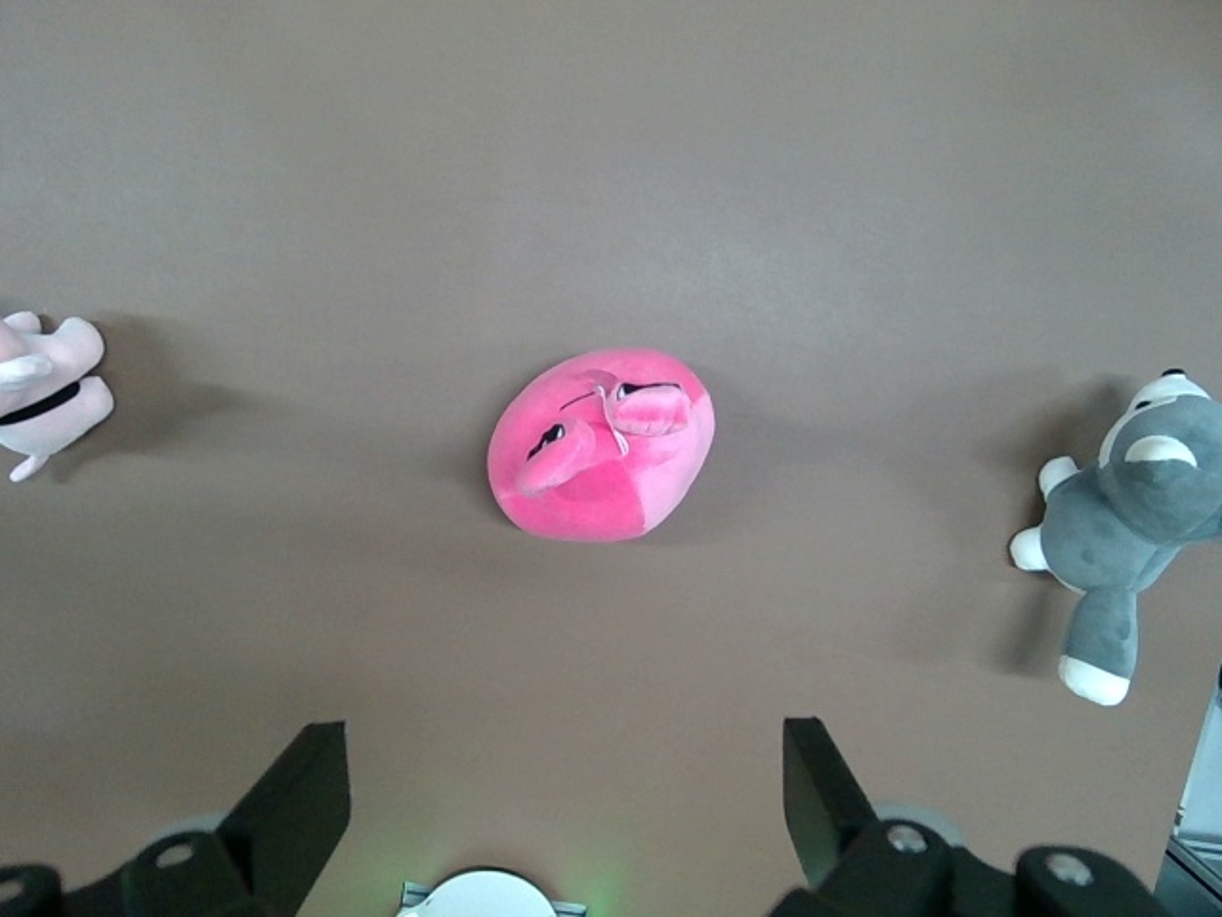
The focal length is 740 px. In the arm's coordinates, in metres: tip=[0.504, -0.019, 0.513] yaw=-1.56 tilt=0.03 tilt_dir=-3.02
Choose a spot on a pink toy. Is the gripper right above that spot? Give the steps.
Pink toy: at (600, 447)
Spot straight below the gripper: (594, 471)
Gap right in the image: about 0.005 m
Gap up in the image: about 0.018 m
Image right, in the arm's axes = (cos(yaw), sin(yaw)) = (cos(-1.56), sin(-1.56)) = (0.011, -1.000)
Image up, in the arm's axes = (-sin(yaw), cos(yaw)) = (1.000, 0.011)
Move = gap right * image right + gap up * image up = 0.005 * (0.011, -1.000) + 0.018 * (1.000, 0.011) = (0.018, -0.005) m
Goal = tip + move = (0.504, -0.019) + (0.018, -0.005) = (0.522, -0.024) m
Length of the move = sqrt(0.018^2 + (-0.005)^2) = 0.019 m
Lined up (within 0.02 m)? 0.019 < 0.02, so yes
